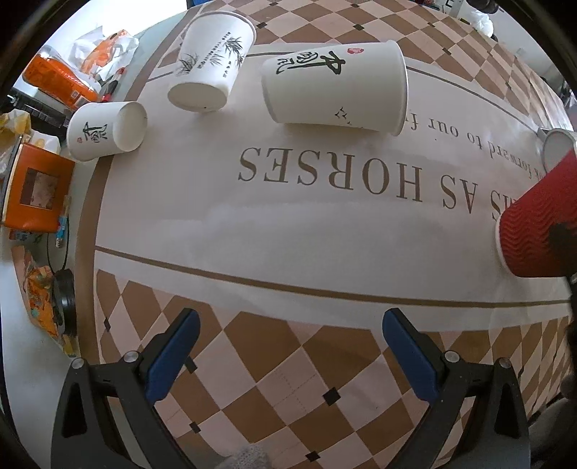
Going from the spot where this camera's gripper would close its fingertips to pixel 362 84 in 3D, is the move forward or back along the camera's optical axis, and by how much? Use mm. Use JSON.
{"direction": "back", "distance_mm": 33}

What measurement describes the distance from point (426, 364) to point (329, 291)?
90 millimetres

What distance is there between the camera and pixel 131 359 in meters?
0.062

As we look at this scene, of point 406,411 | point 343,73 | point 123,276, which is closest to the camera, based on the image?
point 343,73

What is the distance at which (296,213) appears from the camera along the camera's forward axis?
15.5 centimetres

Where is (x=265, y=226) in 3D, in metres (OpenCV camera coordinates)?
(-0.017, -0.013, 0.157)

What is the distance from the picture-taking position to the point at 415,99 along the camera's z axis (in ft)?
0.487

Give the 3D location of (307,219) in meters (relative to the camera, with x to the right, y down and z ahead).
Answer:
(0.013, -0.018, 0.154)

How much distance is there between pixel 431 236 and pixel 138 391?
18.8cm

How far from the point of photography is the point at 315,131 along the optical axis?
0.157 meters

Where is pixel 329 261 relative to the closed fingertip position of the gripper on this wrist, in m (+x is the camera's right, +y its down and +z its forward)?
(0.027, -0.023, 0.019)

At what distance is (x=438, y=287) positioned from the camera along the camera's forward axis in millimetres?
138

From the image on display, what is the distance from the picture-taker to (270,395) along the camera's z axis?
148 mm

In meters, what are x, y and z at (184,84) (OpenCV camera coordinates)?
(-0.080, -0.122, 0.123)

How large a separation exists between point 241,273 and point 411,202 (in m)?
0.136

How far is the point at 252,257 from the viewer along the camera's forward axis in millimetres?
157

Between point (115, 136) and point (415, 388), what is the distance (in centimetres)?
28.0

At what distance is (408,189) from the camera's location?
146 millimetres

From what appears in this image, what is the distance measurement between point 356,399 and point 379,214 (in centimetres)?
14.5

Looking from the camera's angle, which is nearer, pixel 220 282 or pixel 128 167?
pixel 220 282

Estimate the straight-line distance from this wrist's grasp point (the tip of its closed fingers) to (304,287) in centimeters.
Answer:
2.4

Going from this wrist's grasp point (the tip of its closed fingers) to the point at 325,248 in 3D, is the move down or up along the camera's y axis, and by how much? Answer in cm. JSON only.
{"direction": "up", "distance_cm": 3.2}

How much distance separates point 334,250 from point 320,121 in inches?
3.53

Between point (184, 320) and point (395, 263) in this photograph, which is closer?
point (184, 320)

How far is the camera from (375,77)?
91 mm

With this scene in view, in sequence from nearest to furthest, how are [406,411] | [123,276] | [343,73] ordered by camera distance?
[343,73] → [406,411] → [123,276]
